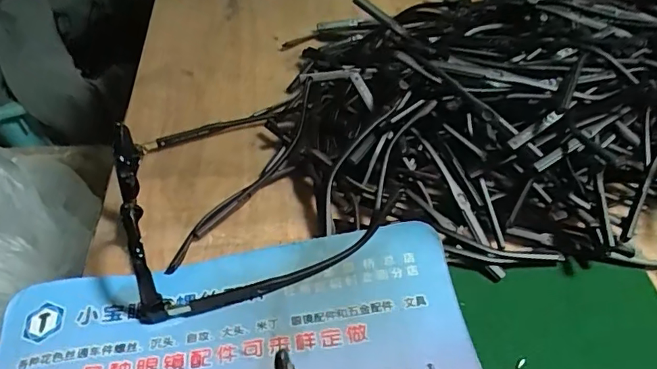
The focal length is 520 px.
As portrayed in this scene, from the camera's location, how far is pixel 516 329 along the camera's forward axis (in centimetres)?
27.1

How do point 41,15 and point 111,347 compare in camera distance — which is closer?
point 111,347

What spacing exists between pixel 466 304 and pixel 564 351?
0.052 meters

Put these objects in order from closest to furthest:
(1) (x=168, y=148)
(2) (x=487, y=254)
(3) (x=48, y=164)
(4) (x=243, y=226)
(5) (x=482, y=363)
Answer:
(5) (x=482, y=363), (2) (x=487, y=254), (4) (x=243, y=226), (1) (x=168, y=148), (3) (x=48, y=164)

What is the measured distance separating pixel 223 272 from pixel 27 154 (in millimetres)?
897

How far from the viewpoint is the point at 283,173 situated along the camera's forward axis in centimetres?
35.4

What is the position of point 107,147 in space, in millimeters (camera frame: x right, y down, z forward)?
(-438, -73, 1026)

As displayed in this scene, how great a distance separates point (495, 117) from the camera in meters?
0.311

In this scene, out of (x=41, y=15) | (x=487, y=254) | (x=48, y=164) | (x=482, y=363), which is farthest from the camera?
(x=41, y=15)

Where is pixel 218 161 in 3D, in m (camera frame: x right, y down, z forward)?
(-0.078, -0.017, 0.369)

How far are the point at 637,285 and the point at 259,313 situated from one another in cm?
20.9

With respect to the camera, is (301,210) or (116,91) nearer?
(301,210)

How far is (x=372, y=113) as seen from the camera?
0.336 metres

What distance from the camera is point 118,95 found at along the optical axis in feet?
3.531

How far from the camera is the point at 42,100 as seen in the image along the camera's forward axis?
1060 mm

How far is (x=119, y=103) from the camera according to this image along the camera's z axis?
1.072 m

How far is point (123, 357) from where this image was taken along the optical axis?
0.862 ft

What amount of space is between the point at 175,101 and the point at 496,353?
0.300 metres

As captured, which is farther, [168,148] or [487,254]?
[168,148]

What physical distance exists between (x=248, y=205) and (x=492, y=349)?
0.547 feet

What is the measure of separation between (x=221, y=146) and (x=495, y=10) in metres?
0.234

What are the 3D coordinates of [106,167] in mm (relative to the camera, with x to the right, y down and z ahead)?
(-429, -32, 1002)

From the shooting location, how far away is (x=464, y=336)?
0.268m
